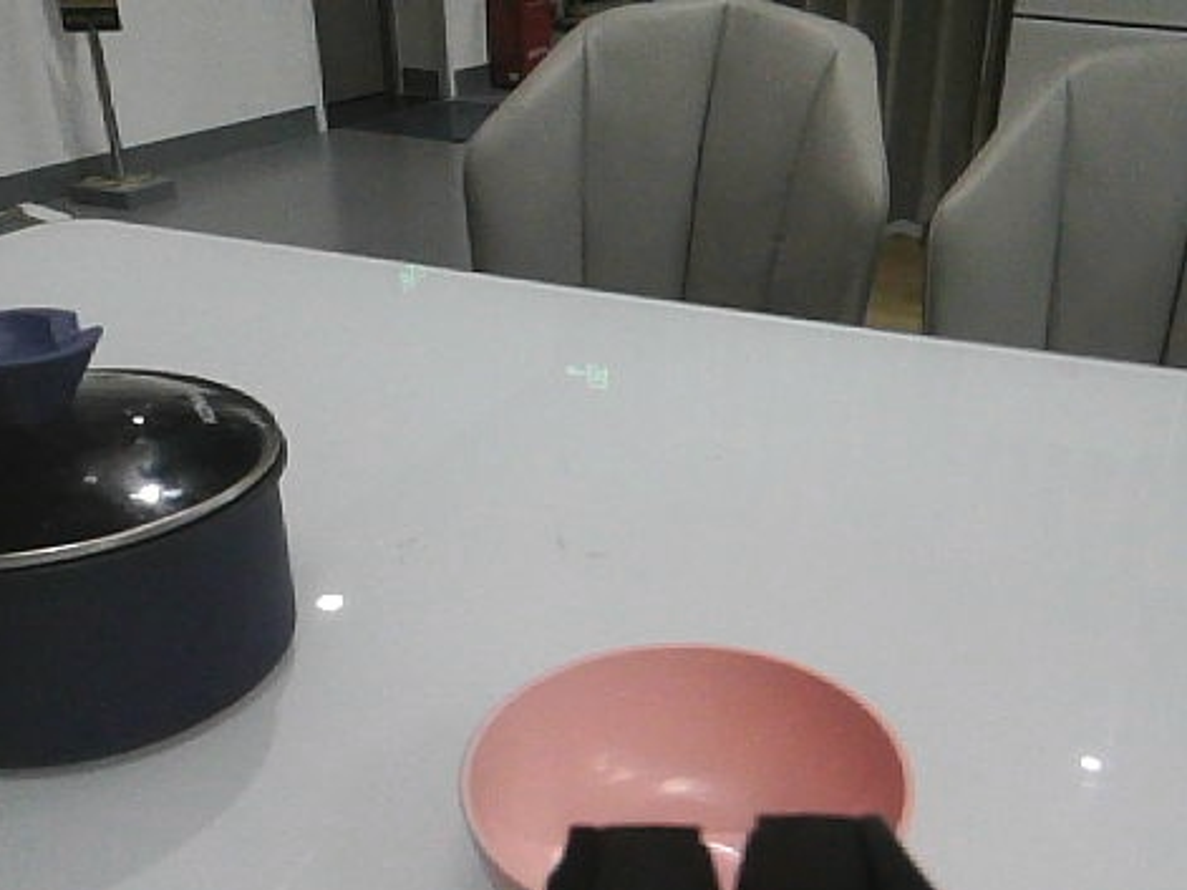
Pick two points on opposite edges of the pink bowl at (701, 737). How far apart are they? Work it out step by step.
True span ≈ 13.3 cm
Edges: (461, 787), (904, 764)
Span in the image = √((904 - 461)² + (787 - 764)²) = 444 px
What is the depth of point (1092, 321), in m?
1.253
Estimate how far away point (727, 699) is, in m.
0.423
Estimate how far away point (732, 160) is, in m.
1.370
